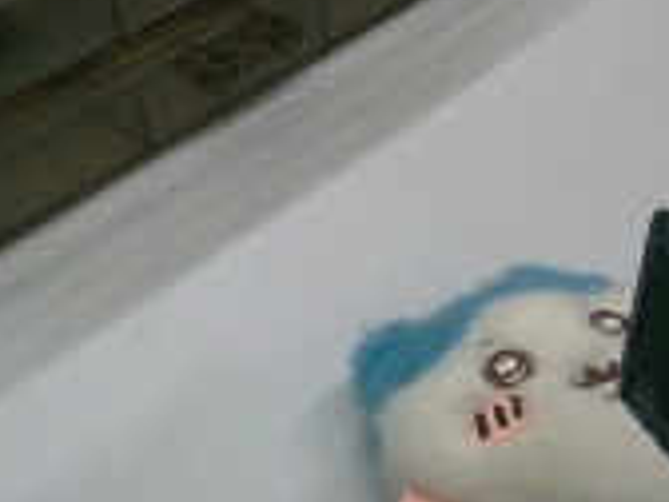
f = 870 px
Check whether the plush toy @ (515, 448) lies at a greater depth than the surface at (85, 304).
No

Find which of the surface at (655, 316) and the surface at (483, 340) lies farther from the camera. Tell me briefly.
The surface at (483, 340), by depth.

